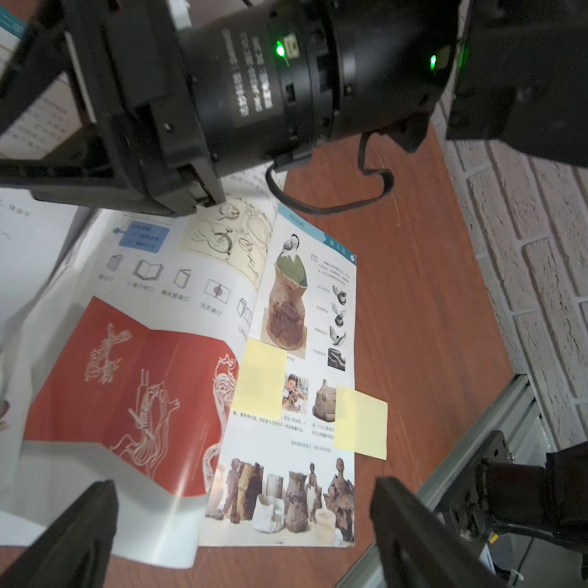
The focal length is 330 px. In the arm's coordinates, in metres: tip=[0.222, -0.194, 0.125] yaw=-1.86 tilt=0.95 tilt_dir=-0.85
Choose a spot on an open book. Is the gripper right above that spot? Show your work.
Open book: at (139, 396)
Spot straight below the gripper: (172, 458)
Error right in the picture ~ -0.011 m
Error up in the picture ~ 0.023 m
Picture right, in the arm's axes = (cos(yaw), sin(yaw)) = (cos(-1.86), sin(-1.86)) = (-0.285, -0.958)
Picture up, in the arm's axes = (-sin(yaw), cos(yaw)) = (0.958, -0.285)
Move = error right * picture right + error up * picture up = -0.011 * (-0.285, -0.958) + 0.023 * (0.958, -0.285) = (0.025, 0.004) m
New position = tip + move = (0.222, -0.194) + (0.025, 0.004) = (0.247, -0.190) m
Length of the move = sqrt(0.025**2 + 0.004**2) = 0.025 m
Lined up (within 0.02 m)? 0.025 >= 0.02, so no
